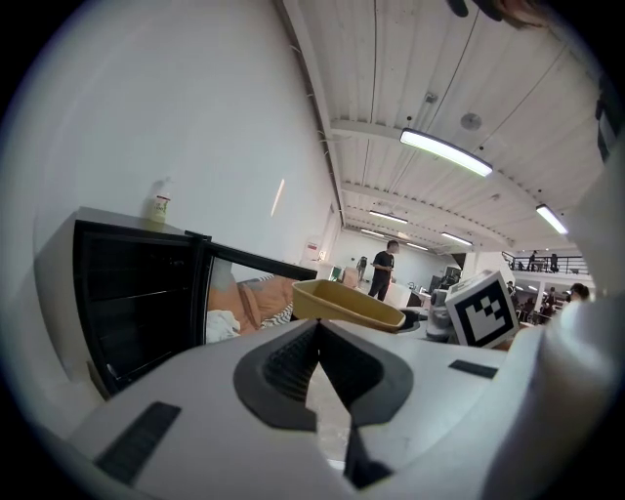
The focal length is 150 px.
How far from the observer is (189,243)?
388mm

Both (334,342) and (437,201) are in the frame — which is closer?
(334,342)

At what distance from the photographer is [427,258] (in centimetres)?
404.7

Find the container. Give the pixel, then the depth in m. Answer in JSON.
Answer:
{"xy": [347, 304], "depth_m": 0.273}

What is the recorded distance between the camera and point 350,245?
183.34 inches

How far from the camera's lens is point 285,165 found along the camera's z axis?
1.387m

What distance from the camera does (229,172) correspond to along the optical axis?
2.618 ft

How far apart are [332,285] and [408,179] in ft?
10.537

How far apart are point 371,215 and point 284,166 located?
3.490 metres

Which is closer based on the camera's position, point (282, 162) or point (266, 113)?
point (266, 113)

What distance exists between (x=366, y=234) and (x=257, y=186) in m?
4.010

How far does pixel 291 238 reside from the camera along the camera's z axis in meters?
2.064

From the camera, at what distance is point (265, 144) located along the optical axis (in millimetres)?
1001

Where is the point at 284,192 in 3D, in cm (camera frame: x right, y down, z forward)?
(-34.2, -59.9, 153.8)

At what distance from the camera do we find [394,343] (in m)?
0.068

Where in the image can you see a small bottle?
[158,208]

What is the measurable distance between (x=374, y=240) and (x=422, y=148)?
3.337 meters

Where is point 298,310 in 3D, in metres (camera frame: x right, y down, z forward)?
(-0.026, 0.094, 0.210)

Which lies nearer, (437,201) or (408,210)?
(437,201)
